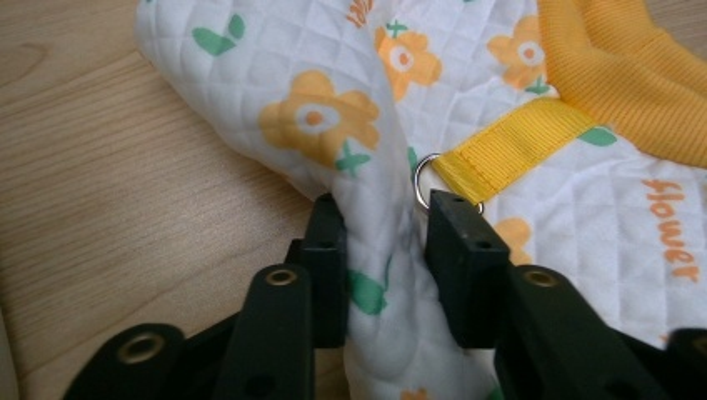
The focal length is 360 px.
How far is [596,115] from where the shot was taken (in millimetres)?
121

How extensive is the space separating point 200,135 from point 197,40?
0.132ft

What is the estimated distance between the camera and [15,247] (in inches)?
4.01

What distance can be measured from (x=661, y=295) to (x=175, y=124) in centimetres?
14.6

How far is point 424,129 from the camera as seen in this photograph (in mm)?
122

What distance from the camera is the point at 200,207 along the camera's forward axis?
0.112 meters

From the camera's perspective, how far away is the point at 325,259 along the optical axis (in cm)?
7.0

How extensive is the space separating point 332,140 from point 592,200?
85mm

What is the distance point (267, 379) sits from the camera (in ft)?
0.155

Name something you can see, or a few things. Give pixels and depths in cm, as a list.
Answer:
- garment (319, 117): 8.1 cm
- yellow strap (511, 140): 11.9 cm

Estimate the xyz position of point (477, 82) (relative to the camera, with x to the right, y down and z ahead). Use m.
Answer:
(0.044, -0.041, 0.127)

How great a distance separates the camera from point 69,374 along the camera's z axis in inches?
3.66

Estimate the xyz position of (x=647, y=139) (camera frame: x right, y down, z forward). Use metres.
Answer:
(0.094, -0.020, 0.115)

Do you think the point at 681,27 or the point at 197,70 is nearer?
the point at 197,70

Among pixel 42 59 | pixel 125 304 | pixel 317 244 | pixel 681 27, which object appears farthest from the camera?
pixel 681 27

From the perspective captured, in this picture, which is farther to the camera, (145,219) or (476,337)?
(145,219)

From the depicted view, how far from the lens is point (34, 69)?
0.121 metres

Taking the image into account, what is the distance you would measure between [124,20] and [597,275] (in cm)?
17.5
